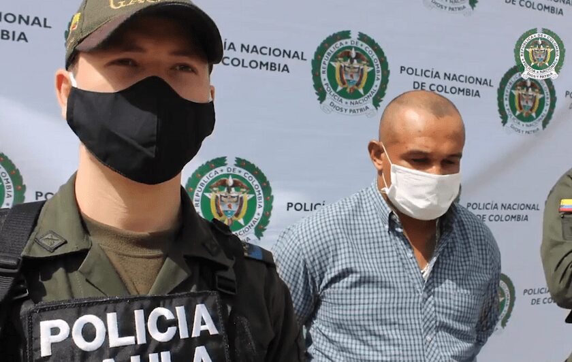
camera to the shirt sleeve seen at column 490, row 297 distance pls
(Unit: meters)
approximately 1.24 m
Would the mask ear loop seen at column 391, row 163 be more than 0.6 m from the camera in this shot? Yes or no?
yes
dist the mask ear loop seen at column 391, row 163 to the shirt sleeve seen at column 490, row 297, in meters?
approximately 0.30 m
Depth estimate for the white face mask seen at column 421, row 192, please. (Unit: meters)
approximately 1.18 m
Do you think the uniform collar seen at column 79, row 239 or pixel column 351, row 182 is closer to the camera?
the uniform collar seen at column 79, row 239
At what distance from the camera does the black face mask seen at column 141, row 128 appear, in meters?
approximately 0.81 m
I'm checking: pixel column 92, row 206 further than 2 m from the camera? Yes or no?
no
